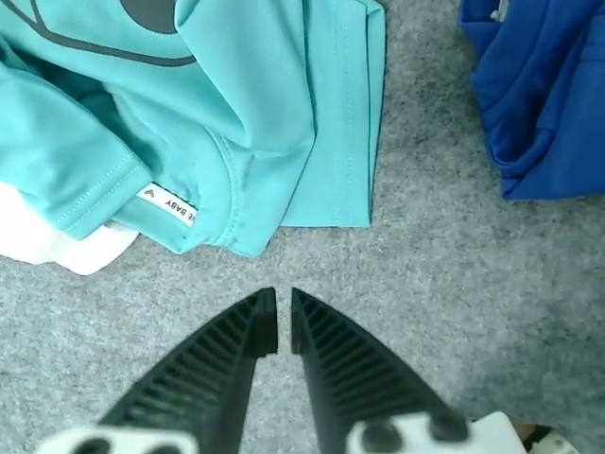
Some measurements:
How far is the spot at (484, 79) from where the picture was taken?
approx. 19.7 centimetres
I want the one farther from the camera, the spot at (137, 38) or the spot at (178, 176).
the spot at (178, 176)
the depth at the teal shirt at (237, 124)?
approx. 20.0 centimetres
Now determine: the spot at (529, 97) or the spot at (261, 165), which is farther from the camera?
the spot at (261, 165)
